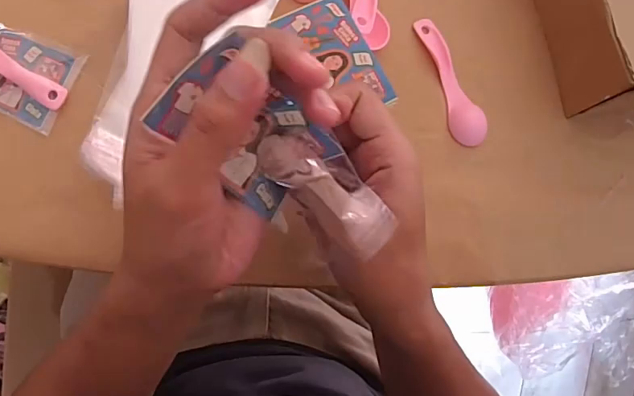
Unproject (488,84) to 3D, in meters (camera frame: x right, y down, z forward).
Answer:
(0.153, -0.091, 0.405)

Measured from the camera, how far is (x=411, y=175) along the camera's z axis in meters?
0.270

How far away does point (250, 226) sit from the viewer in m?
0.252

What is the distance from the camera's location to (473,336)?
132.2 cm

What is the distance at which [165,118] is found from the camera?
0.211 m

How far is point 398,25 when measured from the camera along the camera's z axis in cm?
39.6

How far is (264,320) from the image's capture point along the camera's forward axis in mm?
499

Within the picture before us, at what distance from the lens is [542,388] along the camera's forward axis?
1.409 m

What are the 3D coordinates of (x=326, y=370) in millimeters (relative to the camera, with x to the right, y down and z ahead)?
(15, 157, 435)

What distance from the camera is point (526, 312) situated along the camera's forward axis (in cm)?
64.4

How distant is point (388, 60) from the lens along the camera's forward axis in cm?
39.3
